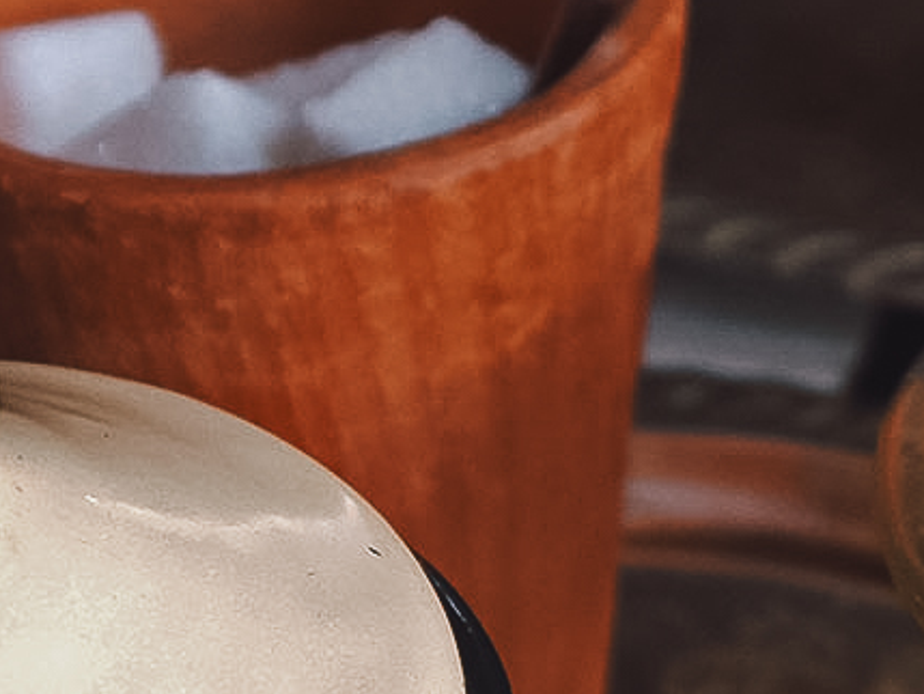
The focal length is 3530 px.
In this image, pixel (x=778, y=664) is behind the white sugar cube at (x=401, y=89) by roughly 7 cm.
A string stretched from pixel (x=778, y=664) to the white sugar cube at (x=401, y=89) would measure 9 cm.
Of pixel (x=87, y=529) and pixel (x=705, y=238), the one sitting further away is pixel (x=705, y=238).
